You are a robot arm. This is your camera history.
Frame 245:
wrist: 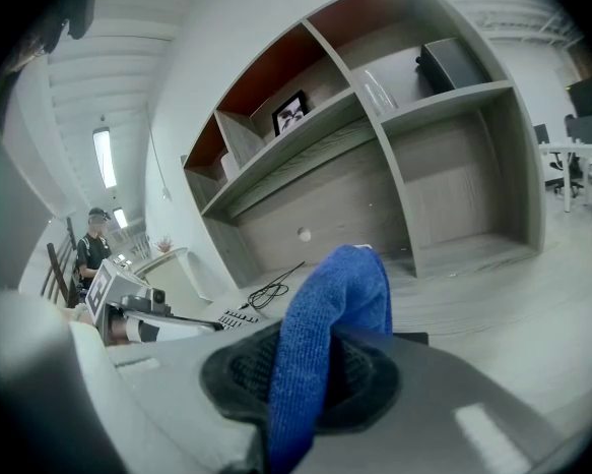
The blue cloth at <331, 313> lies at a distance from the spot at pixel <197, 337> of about 7.2cm.
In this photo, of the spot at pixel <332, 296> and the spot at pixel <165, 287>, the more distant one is the spot at pixel <165, 287>.
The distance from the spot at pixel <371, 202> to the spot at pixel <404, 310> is 26.1cm.
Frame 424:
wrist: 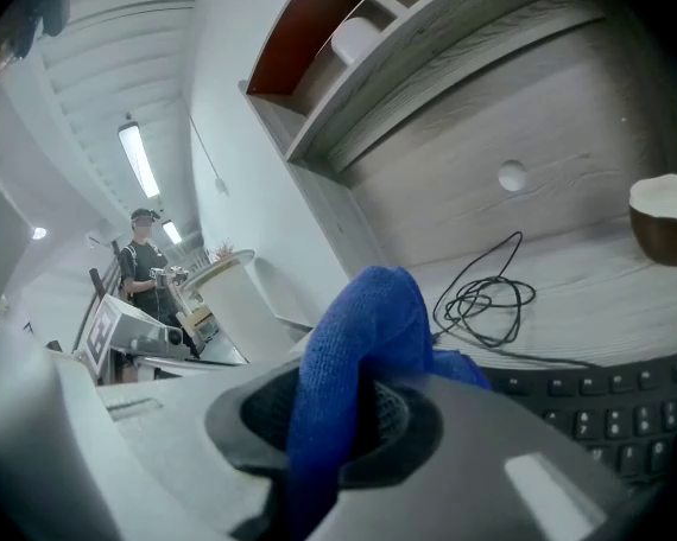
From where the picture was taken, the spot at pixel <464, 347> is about 15.4cm away.
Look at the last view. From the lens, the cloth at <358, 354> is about 8.1cm away.
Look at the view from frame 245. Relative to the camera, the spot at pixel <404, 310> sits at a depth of 18.2cm.
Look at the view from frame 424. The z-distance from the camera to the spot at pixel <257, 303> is 100.3cm.
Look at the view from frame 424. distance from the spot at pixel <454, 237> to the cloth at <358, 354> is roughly 33.8cm
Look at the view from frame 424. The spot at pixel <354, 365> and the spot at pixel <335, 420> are 2.7cm apart.
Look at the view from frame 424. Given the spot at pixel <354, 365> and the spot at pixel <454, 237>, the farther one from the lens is the spot at pixel <454, 237>.
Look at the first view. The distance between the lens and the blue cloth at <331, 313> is 7.7cm.
